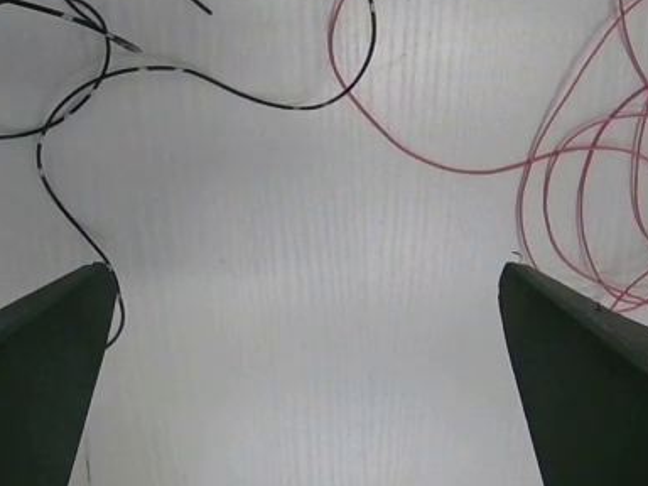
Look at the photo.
Q: distance between the point at 302,91 and the point at 205,36? Answer in centimeters.
4.2 centimetres

I'd like the distance from the camera to the point at 368,253. Answer in centimeters.
28.3 centimetres

Estimate how far from the lens the point at 456,437 is. Answer in centimeters.
32.6 centimetres

Tell me the distance between the point at 529,7 and the point at 456,437. Answer in centimeters.
19.9 centimetres

how far away is the point at 205,36 from the camera in this shot
Answer in centimeters.
24.0 centimetres

Can you tell me whether the point at 71,161 or the point at 454,334 is closer to the camera?
The point at 71,161

